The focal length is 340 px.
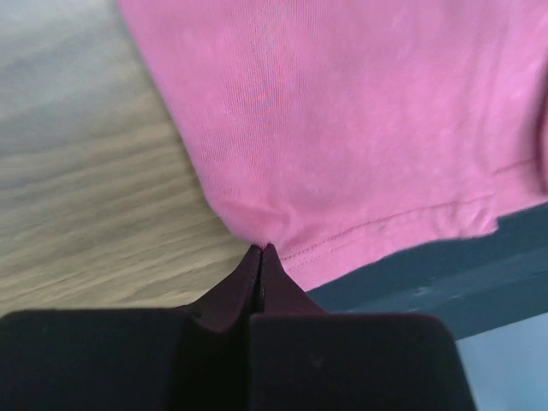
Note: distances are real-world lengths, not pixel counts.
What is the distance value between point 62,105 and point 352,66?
10.3 centimetres

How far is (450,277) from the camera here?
0.213 m

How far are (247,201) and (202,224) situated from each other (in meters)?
0.025

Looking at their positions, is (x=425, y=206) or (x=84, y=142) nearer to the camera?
(x=84, y=142)

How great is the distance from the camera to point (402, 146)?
148 millimetres

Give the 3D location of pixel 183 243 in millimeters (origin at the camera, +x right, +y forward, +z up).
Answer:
(-44, 159, -16)

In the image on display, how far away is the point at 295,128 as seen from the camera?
13.4 centimetres

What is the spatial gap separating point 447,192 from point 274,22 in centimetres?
11.6

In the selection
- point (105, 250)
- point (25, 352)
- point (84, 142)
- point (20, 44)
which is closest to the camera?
point (25, 352)

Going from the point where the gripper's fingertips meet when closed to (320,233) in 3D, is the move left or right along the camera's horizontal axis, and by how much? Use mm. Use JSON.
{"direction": "right", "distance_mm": 28}

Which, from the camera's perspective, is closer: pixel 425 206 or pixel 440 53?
pixel 440 53

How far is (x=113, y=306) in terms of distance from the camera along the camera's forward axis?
175 millimetres

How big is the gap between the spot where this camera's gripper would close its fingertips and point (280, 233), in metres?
0.013

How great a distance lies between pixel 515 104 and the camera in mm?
146

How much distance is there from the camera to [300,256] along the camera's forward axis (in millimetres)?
164

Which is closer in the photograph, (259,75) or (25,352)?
(25,352)

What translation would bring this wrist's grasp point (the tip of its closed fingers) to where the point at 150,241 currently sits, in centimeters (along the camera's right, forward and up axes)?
(-5.2, 0.6, 0.4)

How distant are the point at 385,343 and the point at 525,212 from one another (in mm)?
206

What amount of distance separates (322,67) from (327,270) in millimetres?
99

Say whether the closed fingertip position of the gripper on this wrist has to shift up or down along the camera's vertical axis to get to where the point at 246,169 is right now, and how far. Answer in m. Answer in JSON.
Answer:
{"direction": "up", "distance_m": 0.035}

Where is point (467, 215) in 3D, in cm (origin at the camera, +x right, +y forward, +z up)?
(10.1, 17.7, -0.3)

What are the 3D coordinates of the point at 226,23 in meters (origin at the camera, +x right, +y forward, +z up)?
(-0.016, 0.108, 0.060)

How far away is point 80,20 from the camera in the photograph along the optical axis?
0.101m

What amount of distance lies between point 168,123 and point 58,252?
0.081 metres

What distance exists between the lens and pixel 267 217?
152 millimetres

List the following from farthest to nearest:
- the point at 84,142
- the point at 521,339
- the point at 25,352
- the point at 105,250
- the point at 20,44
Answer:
the point at 521,339 → the point at 105,250 → the point at 84,142 → the point at 20,44 → the point at 25,352

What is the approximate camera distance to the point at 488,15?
0.122m
